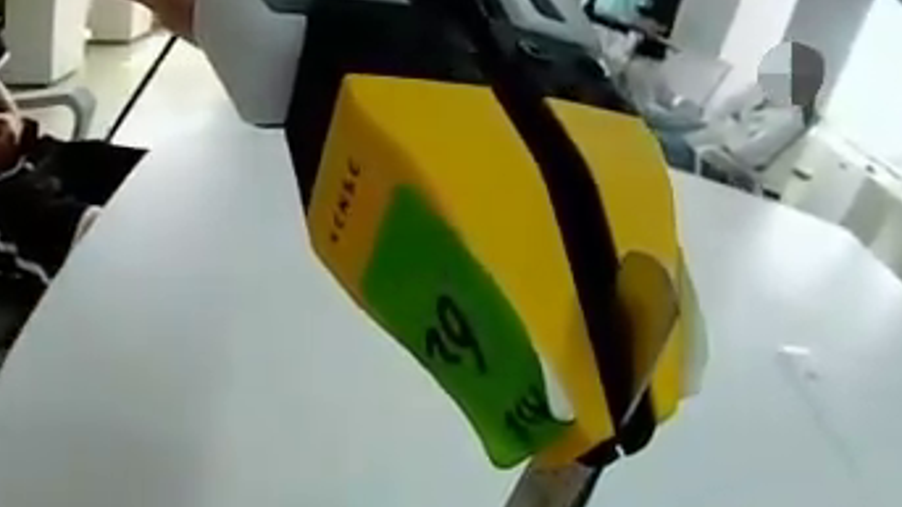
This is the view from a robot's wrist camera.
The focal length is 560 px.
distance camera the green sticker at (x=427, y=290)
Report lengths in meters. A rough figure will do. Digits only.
0.06
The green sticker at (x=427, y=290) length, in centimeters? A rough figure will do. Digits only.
3
